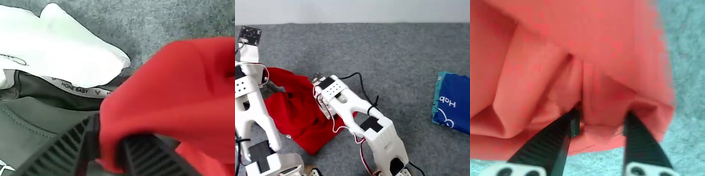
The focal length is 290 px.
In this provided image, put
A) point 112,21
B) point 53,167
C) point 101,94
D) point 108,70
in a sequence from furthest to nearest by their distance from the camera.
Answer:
point 112,21, point 101,94, point 108,70, point 53,167

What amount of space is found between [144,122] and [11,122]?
135 mm

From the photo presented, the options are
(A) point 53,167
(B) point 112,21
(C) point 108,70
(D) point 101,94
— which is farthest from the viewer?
(B) point 112,21

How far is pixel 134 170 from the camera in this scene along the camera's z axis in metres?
0.098

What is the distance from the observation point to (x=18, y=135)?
8.50 inches

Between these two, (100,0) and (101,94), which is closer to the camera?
(101,94)

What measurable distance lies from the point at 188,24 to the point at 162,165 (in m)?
0.174

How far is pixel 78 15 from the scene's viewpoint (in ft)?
0.909

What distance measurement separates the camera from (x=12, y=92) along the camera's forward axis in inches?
10.21

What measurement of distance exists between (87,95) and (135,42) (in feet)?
0.218

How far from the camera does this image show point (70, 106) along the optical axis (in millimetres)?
237

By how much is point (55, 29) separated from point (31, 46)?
3.2 centimetres

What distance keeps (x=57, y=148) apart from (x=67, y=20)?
0.569 ft

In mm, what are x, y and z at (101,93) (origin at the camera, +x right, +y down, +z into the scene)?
(-14, 4, 240)

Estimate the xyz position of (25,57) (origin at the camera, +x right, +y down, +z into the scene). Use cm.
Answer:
(-6.6, -2.2, 20.7)

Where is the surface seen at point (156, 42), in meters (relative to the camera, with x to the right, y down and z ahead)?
(0.034, -0.040, 0.253)

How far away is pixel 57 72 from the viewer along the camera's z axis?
219 mm

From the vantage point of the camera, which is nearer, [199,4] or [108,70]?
[108,70]

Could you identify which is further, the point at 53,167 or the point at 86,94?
the point at 86,94

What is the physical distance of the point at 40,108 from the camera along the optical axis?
222 millimetres

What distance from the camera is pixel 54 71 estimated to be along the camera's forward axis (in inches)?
8.52

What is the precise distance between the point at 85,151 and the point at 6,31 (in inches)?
5.01

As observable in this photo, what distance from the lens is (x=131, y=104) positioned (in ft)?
0.396
